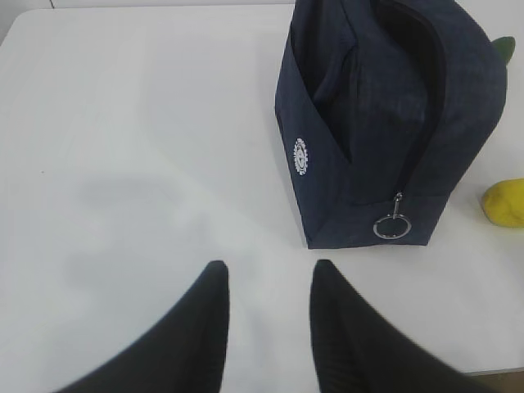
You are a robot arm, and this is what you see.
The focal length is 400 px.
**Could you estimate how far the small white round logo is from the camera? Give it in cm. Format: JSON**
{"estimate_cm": 36.1}

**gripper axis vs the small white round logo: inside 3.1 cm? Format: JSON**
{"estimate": false}

